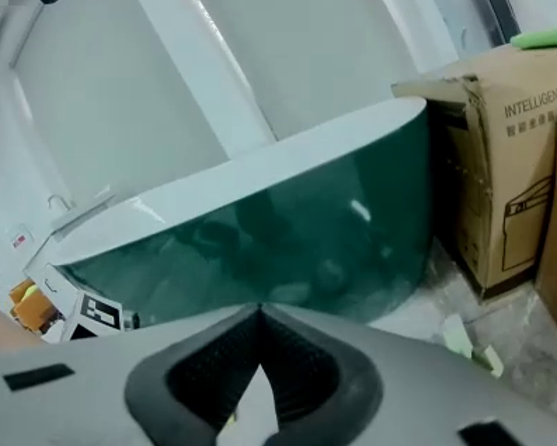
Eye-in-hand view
How far away does the spot at pixel (312, 227) sit from the point where this was shot?
348 mm
For this photo, is the spot at pixel (112, 160) or the spot at pixel (371, 236) closer to the camera?
the spot at pixel (371, 236)
What's the distance to the spot at pixel (213, 159) from the camera position?
1051 mm
